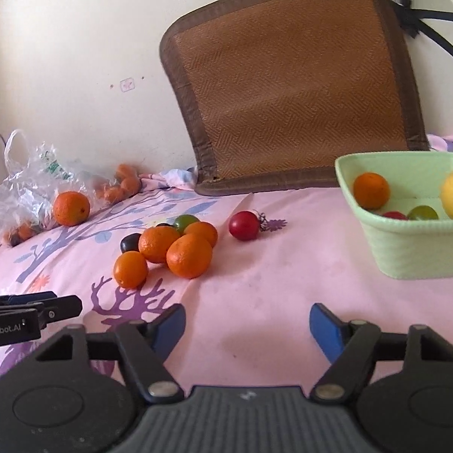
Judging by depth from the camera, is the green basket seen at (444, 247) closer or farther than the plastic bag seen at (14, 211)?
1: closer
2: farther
1
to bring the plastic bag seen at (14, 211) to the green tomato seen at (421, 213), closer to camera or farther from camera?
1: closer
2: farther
1
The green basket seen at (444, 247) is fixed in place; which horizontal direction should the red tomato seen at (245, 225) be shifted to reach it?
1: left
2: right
2
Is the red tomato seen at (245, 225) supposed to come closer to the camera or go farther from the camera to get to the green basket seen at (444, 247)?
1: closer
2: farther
1
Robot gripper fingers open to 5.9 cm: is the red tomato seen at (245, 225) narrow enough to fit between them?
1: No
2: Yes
2
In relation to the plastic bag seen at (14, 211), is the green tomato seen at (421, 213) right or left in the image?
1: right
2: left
1
